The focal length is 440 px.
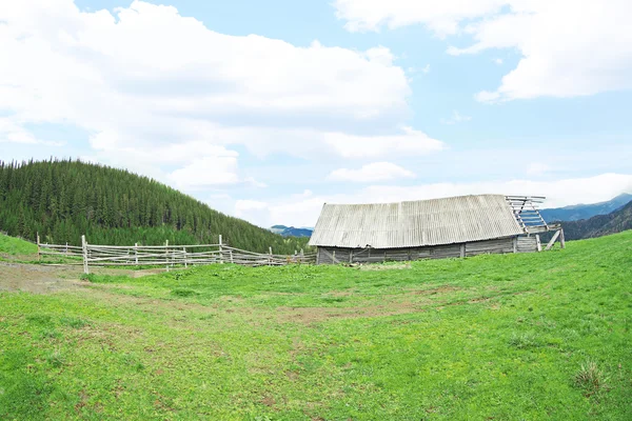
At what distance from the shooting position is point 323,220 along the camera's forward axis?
4778 cm

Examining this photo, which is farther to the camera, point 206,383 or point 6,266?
point 6,266

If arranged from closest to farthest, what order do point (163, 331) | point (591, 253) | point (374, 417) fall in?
point (374, 417) < point (163, 331) < point (591, 253)

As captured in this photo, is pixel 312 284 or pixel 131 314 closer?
pixel 131 314

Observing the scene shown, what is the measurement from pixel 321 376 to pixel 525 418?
16.9ft

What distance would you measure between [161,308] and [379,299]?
10054 mm

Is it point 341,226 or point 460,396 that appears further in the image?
point 341,226

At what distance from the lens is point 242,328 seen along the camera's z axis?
15969mm

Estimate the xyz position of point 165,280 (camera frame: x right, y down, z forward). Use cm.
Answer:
(-999, 466, 2906)

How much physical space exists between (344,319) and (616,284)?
989 cm

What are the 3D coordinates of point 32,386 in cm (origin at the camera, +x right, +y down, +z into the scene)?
(-638, 396, 981)

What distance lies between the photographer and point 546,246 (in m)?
38.5

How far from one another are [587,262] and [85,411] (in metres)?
21.3

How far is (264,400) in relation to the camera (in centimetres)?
1072

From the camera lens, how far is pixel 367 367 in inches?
496

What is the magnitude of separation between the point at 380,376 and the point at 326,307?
319 inches

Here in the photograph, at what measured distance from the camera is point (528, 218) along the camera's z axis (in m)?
42.1

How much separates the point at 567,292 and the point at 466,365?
6.79 metres

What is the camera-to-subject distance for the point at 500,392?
10.6 m

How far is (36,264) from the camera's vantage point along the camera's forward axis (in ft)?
109

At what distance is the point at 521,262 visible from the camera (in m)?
28.4

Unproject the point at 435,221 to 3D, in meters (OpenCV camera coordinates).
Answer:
(11.84, 1.10, 43.25)

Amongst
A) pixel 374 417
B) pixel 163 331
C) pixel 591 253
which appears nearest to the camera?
pixel 374 417
